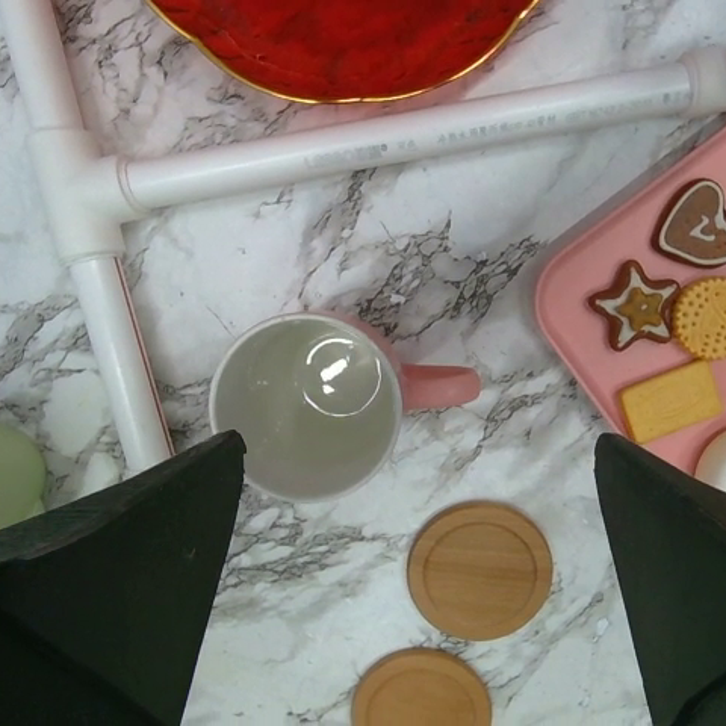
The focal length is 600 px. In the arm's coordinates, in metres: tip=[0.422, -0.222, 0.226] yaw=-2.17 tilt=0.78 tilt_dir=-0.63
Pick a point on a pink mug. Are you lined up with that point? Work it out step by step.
Pink mug: pixel (306, 407)
Where the gripper would land, going straight down: (422, 389)
Error right in the picture ≈ -0.066 m
Error up in the picture ≈ -0.018 m
Picture right, in the arm's axes = (cos(yaw), sin(yaw)) = (cos(-2.17), sin(-2.17)) = (-0.564, -0.826)
Picture up, in the arm's axes = (-sin(yaw), cos(yaw)) = (0.826, -0.564)
Move = error right * picture right + error up * picture up = -0.066 * (-0.564, -0.826) + (-0.018) * (0.826, -0.564) = (0.022, 0.065) m
Target = tip + move = (0.422, -0.222) + (0.022, 0.065) = (0.444, -0.157) m
Length of the move = sqrt(0.022^2 + 0.065^2) = 0.069 m
Lined up (within 0.02 m)? 0.069 >= 0.02, so no
